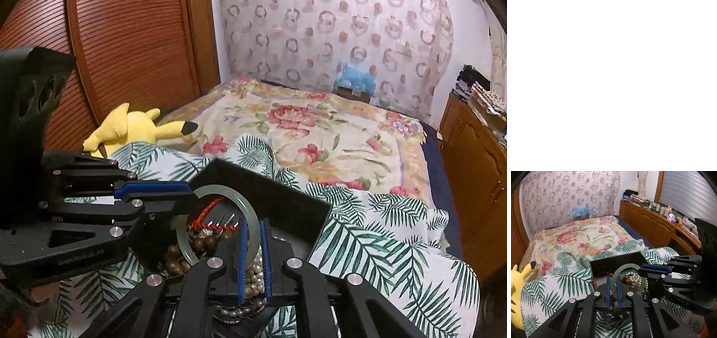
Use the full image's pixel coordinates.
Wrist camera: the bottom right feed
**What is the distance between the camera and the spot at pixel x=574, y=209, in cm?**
About 144.0 cm from the camera.

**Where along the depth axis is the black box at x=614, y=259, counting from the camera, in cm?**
18.0 cm or so.

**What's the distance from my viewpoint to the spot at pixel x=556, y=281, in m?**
The depth is 0.170 m.

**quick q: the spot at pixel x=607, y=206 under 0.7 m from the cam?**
nope

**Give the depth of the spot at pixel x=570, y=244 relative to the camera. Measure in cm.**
It's 70.1 cm away.

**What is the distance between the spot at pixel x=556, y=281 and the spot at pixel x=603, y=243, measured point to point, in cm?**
About 60.6 cm.

